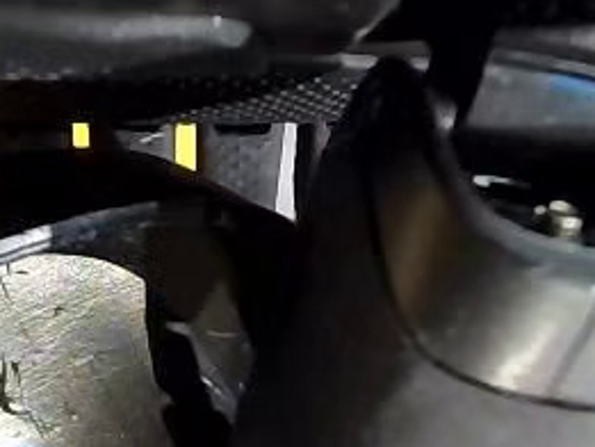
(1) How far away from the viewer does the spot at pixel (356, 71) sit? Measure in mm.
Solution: Estimated at 79 mm.
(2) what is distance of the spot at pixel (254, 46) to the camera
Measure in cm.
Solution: 6.2 cm.
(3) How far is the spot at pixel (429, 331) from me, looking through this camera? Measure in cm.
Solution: Somewhere near 6.1 cm.
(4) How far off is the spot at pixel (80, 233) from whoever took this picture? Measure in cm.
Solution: Around 8.7 cm.
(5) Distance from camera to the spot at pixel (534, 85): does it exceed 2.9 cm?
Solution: Yes.
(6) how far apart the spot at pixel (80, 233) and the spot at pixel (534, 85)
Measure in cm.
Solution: They're about 5.6 cm apart.
